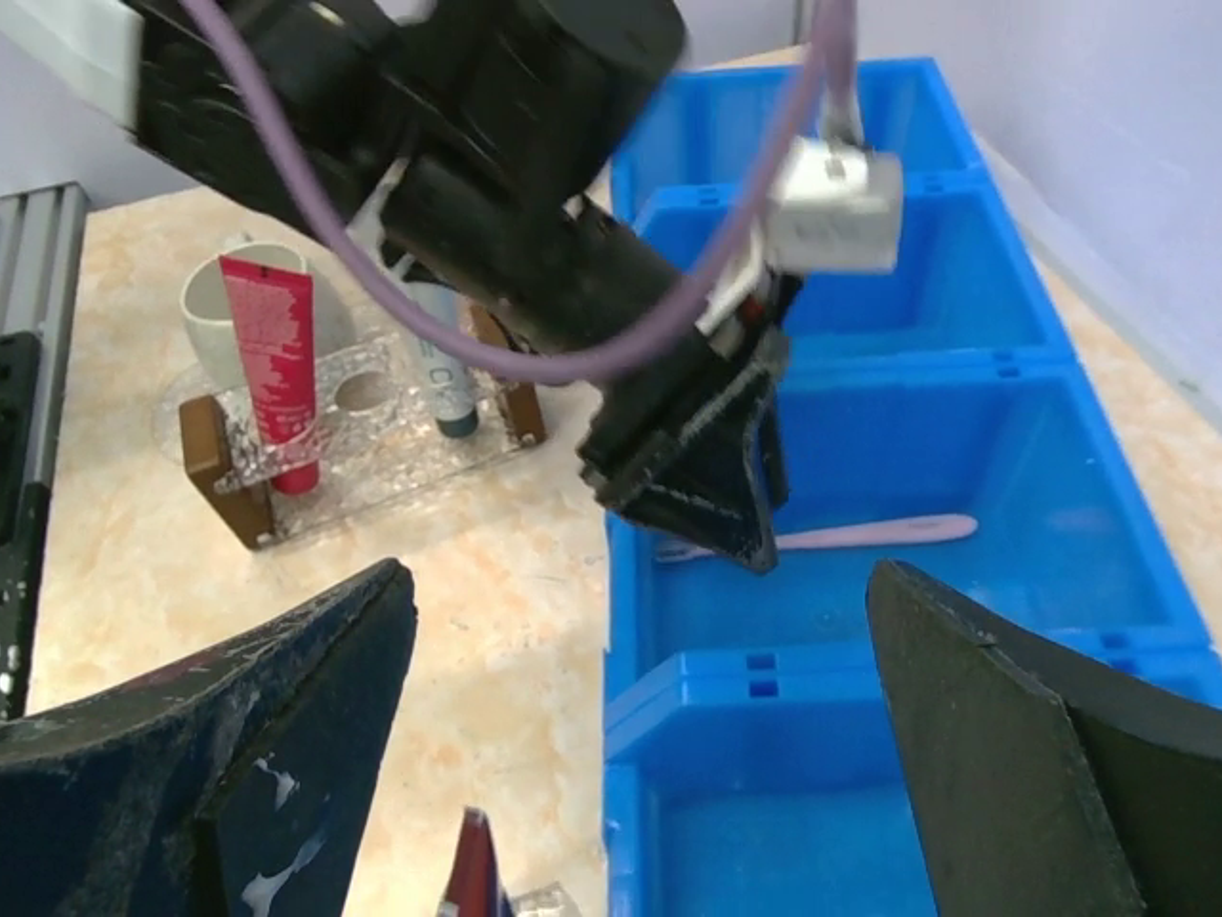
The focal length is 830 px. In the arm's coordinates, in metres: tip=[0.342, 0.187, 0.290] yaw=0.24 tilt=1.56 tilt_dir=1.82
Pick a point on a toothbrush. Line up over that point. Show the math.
Toothbrush: pixel (921, 530)
Where the gripper would land: (665, 907)
Gap right in the image ≈ 0.143 m
Gap up in the image ≈ 0.187 m
Image right, in the arm's axes = (cos(yaw), sin(yaw)) = (cos(0.24), sin(0.24)) = (0.971, 0.238)
Image up, in the arm's axes = (-sin(yaw), cos(yaw)) = (-0.238, 0.971)
Move = gap right × image right + gap up × image up = 0.143 × (0.971, 0.238) + 0.187 × (-0.238, 0.971) = (0.094, 0.216) m
Goal = tip + move = (0.342, 0.187) + (0.094, 0.216) = (0.436, 0.403) m
Distance to move = √(0.094² + 0.216²) = 0.236 m
Lined up before the move (within 0.02 m)? 0.236 ≥ 0.02, so no
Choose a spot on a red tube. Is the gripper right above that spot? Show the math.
Red tube: pixel (270, 295)
Where the gripper would land: (665, 907)
Gap right in the image ≈ -0.193 m
Gap up in the image ≈ 0.241 m
Image right, in the arm's axes = (cos(yaw), sin(yaw)) = (cos(0.24), sin(0.24)) = (0.971, 0.238)
Image up, in the arm's axes = (-sin(yaw), cos(yaw)) = (-0.238, 0.971)
Move = gap right × image right + gap up × image up = -0.193 × (0.971, 0.238) + 0.241 × (-0.238, 0.971) = (-0.245, 0.188) m
Goal = tip + move = (0.342, 0.187) + (-0.245, 0.188) = (0.097, 0.375) m
Distance to move = √((-0.245)² + 0.188²) = 0.309 m
Lined up (within 0.02 m)? 0.309 ≥ 0.02, so no
